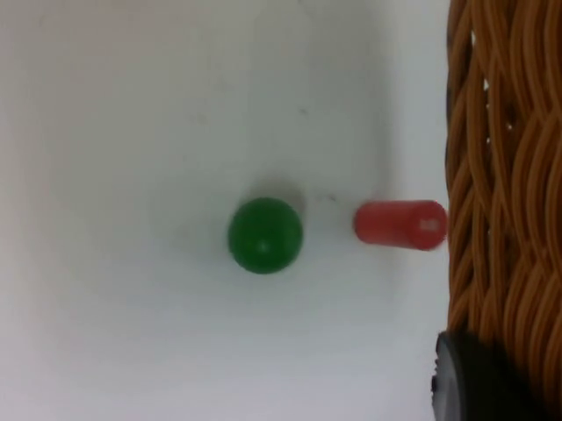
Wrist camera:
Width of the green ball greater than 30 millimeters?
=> Yes
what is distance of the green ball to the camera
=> About 291 millimeters
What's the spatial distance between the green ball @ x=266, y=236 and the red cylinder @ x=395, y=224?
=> About 77 millimeters
